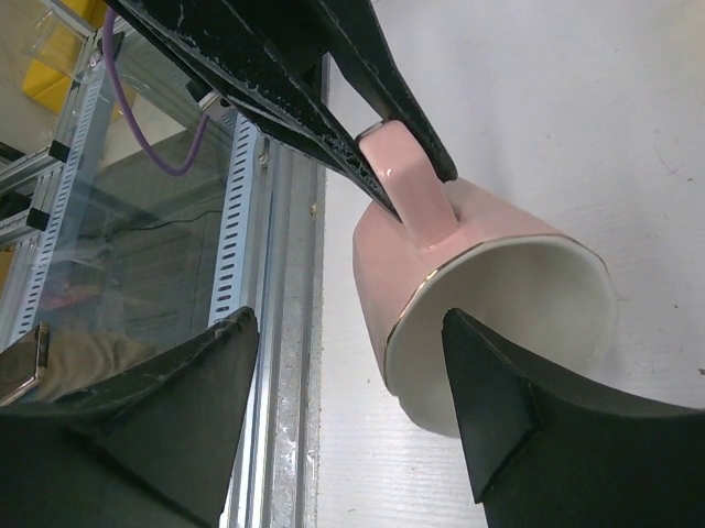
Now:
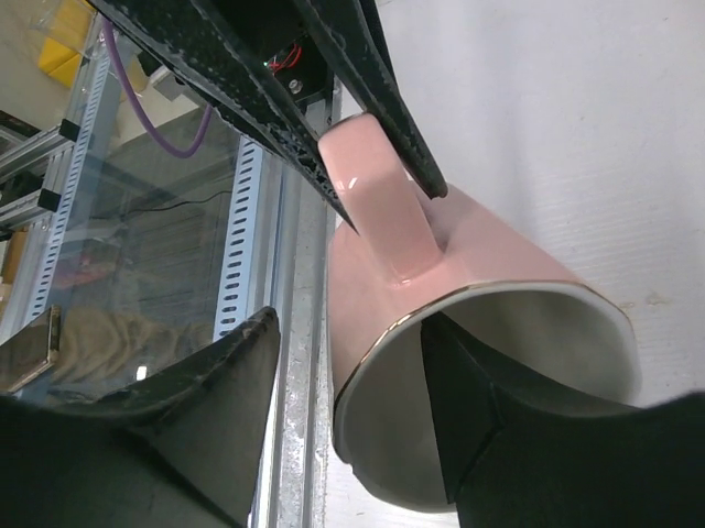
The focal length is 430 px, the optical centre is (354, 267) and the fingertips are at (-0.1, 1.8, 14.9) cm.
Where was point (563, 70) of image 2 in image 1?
[530, 94]
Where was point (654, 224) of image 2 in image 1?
[613, 230]
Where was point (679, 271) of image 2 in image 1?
[635, 271]
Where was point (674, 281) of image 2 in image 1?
[632, 280]
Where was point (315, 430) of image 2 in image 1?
[307, 433]
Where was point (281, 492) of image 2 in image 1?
[274, 495]
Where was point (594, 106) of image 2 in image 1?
[558, 125]
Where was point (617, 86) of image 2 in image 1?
[577, 108]
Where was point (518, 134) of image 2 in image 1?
[492, 151]
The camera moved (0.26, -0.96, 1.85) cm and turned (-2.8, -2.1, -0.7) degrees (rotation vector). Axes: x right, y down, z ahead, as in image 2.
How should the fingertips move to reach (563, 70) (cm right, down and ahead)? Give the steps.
Same point in image 1: (530, 94)
Lens distortion: small
Corrected for the turn = (530, 94) rotated by (2.8, 2.1, 0.7) degrees = (555, 68)
Disparity in x = 555 - 563 = -8 px, too small to triangulate
Depth by eye ~ 28.8 cm
Right of the camera ~ 14.2 cm
Down from the camera ~ -13.3 cm
From the fingertips = (right, down, depth) - fingertips = (14.2, -13.3, 28.8) - (-0.1, 1.8, 14.9) = (14.3, -15.1, 13.9) cm
If I closed now, would that point be between the fingertips? no
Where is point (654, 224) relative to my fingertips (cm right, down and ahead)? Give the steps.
Same point in image 1: (613, 230)
Lens distortion: small, but the point shifts too little to triangulate reliably
Depth by eye ~ 23.3 cm
Right of the camera ~ 16.5 cm
Down from the camera ~ -2.3 cm
From the fingertips = (right, down, depth) - fingertips = (16.5, -2.3, 23.3) - (-0.1, 1.8, 14.9) = (16.6, -4.1, 8.4) cm
If I closed now, would that point be between the fingertips? no
